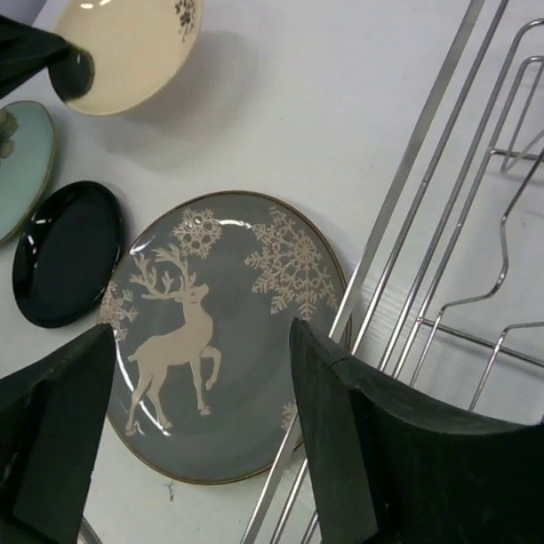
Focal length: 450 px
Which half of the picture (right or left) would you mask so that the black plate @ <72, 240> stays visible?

Right

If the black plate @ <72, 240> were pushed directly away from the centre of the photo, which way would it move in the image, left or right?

Left

